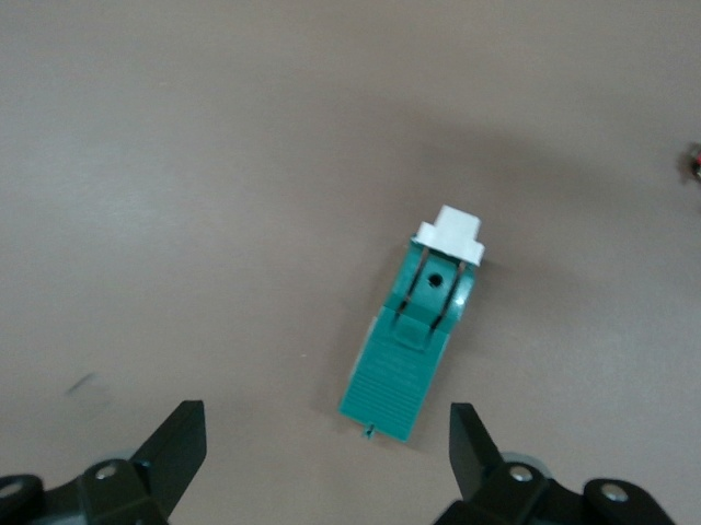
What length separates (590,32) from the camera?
0.334 metres

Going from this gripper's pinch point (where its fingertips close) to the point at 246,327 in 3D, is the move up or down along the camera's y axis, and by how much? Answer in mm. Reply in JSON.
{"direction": "up", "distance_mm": 22}

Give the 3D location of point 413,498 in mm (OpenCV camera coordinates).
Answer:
(37, 142, 259)

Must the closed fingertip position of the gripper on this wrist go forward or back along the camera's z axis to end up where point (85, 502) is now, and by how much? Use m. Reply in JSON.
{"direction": "back", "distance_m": 0.070}

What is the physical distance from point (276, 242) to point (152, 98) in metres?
0.147

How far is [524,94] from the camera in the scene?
32.1 centimetres

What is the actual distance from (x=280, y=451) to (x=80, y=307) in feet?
0.535

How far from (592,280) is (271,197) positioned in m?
0.230

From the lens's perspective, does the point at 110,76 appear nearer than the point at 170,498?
No

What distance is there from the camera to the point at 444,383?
27.4cm

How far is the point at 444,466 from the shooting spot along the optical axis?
263mm

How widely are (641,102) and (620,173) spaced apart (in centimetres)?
6.4

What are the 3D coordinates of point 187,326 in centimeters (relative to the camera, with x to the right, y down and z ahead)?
(-10.9, 3.9, 27.9)

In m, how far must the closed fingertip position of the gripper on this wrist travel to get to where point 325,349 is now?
0.114

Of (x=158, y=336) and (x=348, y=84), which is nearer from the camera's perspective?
(x=158, y=336)

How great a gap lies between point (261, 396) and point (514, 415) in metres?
0.163

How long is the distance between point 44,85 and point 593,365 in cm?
43.9

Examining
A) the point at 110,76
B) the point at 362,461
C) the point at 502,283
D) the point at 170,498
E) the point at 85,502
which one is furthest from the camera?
the point at 110,76

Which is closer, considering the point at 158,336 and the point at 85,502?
the point at 85,502

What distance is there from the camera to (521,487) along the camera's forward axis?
100mm

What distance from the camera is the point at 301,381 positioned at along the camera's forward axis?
0.273 meters

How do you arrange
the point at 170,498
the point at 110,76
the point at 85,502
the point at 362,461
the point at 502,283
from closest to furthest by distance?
the point at 85,502 → the point at 170,498 → the point at 362,461 → the point at 502,283 → the point at 110,76

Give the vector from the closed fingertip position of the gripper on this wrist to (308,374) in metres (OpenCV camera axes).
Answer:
(-0.019, 0.007, 0.110)

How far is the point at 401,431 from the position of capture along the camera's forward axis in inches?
9.46

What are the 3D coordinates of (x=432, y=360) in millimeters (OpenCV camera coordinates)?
(45, 54, 247)

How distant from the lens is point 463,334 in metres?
0.281

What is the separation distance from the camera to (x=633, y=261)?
11.61 inches
